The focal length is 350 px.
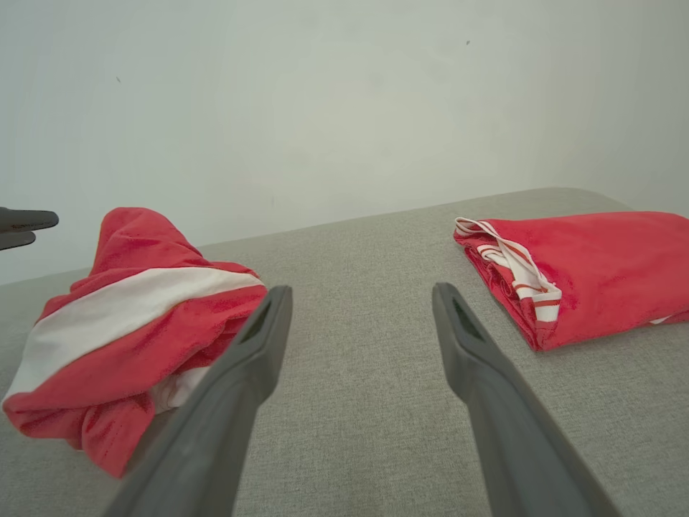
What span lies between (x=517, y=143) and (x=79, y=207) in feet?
2.71

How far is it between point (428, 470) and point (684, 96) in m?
0.80

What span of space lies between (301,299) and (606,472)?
250 millimetres

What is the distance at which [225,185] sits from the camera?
2.219ft

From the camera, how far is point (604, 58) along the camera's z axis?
560mm

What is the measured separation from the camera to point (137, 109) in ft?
2.06

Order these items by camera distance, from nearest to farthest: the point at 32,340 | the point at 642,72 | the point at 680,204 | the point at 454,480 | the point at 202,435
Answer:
the point at 202,435 → the point at 454,480 → the point at 32,340 → the point at 642,72 → the point at 680,204

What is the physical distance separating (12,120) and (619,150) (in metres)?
1.09

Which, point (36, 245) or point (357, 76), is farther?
point (36, 245)

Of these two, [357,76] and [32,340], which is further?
[357,76]

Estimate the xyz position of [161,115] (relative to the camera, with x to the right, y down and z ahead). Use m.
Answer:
(-0.307, -0.241, 0.630)

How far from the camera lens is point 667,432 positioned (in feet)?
0.53

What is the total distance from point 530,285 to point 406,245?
0.519 feet

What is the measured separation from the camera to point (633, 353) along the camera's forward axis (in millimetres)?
205

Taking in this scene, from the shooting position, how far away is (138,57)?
59.6 cm

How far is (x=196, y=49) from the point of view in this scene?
588 millimetres

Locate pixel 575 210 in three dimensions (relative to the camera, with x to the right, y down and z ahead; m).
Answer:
(0.287, -0.062, 0.415)

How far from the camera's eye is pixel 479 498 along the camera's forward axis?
158 millimetres

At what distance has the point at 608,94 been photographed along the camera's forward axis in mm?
582

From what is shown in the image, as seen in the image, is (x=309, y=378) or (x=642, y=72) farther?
(x=642, y=72)

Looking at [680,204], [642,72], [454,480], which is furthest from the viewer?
[680,204]

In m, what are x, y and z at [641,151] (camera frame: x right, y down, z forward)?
(0.561, -0.206, 0.617)

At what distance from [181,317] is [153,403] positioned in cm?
5.7
